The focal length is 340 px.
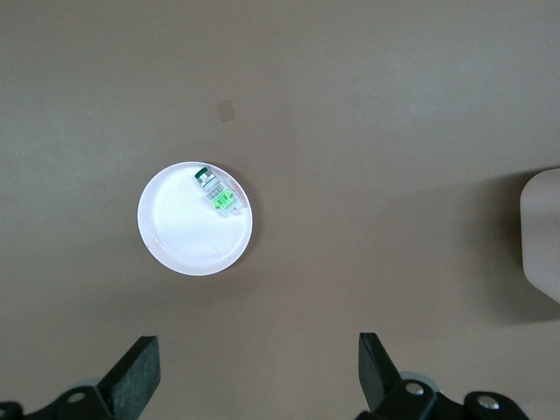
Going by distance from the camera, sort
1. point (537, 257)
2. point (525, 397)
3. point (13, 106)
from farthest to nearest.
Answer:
point (525, 397), point (13, 106), point (537, 257)

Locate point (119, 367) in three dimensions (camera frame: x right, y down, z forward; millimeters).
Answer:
(-59, 55, 121)

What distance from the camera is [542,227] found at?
0.47m

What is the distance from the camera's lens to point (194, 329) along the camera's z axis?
0.59 m

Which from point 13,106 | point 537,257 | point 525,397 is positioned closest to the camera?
point 537,257

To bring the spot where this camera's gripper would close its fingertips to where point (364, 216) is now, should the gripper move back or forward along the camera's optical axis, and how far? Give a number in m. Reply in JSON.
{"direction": "forward", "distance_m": 0.381}

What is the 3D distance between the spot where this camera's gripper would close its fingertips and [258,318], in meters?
0.43

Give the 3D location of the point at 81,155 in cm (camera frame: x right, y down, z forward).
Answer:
(-32.6, -9.5, 54.5)

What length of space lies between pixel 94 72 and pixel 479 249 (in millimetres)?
673

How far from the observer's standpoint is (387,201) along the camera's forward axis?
0.54 meters

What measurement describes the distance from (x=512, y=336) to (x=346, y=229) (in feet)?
1.12

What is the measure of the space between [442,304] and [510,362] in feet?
0.54

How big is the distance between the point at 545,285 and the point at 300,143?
42.0 cm

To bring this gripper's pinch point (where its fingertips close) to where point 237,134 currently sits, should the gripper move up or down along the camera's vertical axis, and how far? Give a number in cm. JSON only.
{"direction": "up", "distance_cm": 18.6}

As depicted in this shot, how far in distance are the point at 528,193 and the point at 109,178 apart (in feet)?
2.14

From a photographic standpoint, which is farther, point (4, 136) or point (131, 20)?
point (4, 136)

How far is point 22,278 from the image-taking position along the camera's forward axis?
1.917 feet

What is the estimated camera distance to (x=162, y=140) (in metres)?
0.54

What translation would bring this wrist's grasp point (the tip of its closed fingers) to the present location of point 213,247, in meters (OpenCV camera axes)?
(-0.105, -0.007, 0.398)

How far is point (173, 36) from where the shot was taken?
0.51 meters

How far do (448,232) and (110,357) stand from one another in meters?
0.62

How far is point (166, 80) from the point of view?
0.52 metres

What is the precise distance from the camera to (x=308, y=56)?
0.51 meters

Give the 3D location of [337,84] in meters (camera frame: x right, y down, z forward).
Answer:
(0.083, -0.196, 0.513)

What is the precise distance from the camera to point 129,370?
0.397 ft

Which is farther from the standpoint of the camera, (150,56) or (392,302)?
(392,302)

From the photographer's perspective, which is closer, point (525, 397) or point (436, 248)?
point (436, 248)
